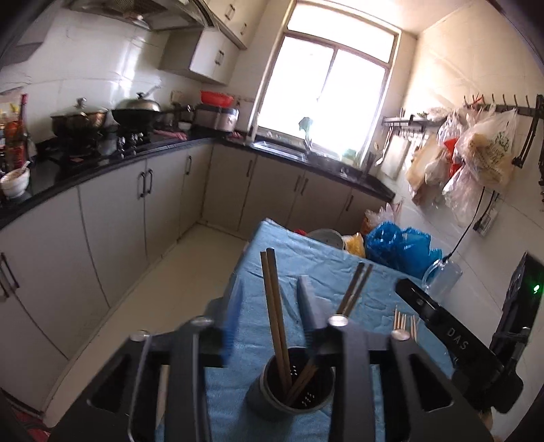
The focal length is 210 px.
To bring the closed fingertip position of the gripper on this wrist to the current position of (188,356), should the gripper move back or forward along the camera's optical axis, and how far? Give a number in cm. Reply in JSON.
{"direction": "back", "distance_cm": 7.4}

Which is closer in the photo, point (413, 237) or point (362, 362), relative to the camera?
point (362, 362)

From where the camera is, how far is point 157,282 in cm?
111.5

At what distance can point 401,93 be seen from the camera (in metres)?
1.406

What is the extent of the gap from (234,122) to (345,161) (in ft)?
3.662

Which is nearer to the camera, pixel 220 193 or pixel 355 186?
pixel 355 186

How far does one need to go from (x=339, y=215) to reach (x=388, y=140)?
83.8 centimetres

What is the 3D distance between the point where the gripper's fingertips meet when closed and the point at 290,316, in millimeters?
272

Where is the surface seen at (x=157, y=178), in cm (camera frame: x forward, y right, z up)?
(94.0, -58.0, 25.0)

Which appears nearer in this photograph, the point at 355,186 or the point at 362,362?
the point at 362,362

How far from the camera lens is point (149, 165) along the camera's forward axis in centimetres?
83.1

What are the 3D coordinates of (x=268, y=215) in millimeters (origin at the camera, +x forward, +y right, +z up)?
(1640, -16, 94)

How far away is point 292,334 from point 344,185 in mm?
1305

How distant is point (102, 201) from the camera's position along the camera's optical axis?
60.1 centimetres

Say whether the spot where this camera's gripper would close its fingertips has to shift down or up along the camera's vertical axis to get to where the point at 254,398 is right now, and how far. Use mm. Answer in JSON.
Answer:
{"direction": "down", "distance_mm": 164}

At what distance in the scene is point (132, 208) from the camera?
815 mm

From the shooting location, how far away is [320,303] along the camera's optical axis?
3.57 inches

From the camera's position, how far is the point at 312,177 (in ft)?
4.762

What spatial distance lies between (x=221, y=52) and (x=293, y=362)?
197.8 cm

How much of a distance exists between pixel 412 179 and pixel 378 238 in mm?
493

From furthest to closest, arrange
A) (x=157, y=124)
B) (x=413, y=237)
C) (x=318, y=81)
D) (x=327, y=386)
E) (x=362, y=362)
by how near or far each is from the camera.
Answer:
1. (x=318, y=81)
2. (x=157, y=124)
3. (x=413, y=237)
4. (x=327, y=386)
5. (x=362, y=362)

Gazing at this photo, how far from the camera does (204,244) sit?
1.555 m

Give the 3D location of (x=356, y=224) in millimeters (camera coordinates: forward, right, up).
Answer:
(1526, 669, 25)

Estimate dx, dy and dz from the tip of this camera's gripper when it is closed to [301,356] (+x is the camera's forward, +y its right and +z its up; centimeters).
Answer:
(7.3, 3.6, -11.1)

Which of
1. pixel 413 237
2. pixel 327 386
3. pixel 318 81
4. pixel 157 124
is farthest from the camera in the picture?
pixel 318 81

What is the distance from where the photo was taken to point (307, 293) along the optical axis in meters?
0.100

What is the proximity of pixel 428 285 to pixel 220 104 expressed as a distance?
75.24 inches
